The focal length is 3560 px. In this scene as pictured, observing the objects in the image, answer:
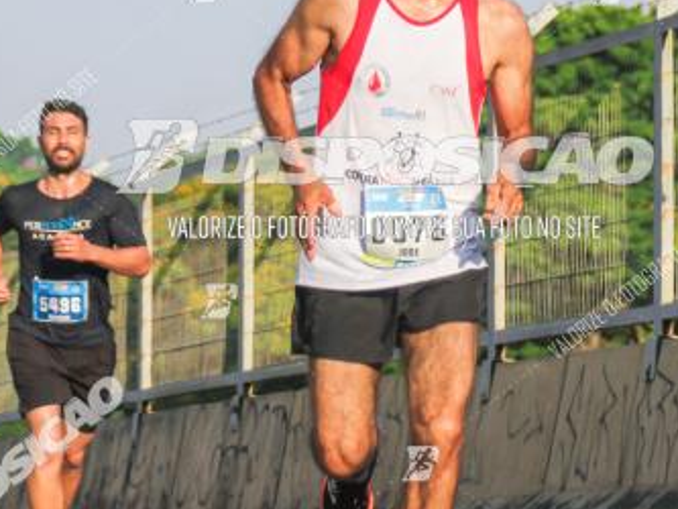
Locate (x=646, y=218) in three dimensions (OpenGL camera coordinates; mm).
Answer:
(1432, 166, -16553)

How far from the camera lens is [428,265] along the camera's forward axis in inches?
398

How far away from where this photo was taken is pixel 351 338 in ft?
33.5

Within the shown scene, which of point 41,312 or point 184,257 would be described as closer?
point 41,312

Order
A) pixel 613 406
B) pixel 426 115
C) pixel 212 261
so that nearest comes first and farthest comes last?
pixel 426 115 < pixel 613 406 < pixel 212 261

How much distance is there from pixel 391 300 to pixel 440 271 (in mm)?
180

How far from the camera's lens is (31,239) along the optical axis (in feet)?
59.6

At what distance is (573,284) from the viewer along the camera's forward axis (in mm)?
17439

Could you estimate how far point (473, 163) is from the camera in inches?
393

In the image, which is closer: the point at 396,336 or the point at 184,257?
the point at 396,336

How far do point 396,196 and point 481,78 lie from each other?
1.37ft

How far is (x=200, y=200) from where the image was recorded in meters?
22.1

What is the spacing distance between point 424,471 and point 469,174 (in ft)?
2.78

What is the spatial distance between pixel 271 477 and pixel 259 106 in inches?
408

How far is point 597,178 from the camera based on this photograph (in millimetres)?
17178

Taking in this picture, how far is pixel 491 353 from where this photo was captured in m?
18.2

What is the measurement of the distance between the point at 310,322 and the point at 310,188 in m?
0.56

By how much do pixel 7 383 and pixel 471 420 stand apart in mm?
8522

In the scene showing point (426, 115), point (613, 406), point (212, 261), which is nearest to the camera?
point (426, 115)

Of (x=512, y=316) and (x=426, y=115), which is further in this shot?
(x=512, y=316)

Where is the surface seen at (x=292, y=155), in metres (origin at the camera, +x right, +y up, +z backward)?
(-0.13, 0.28, -10.10)

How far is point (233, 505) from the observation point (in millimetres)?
21278

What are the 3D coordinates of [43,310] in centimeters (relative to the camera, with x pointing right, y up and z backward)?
(-150, -29, -1818)
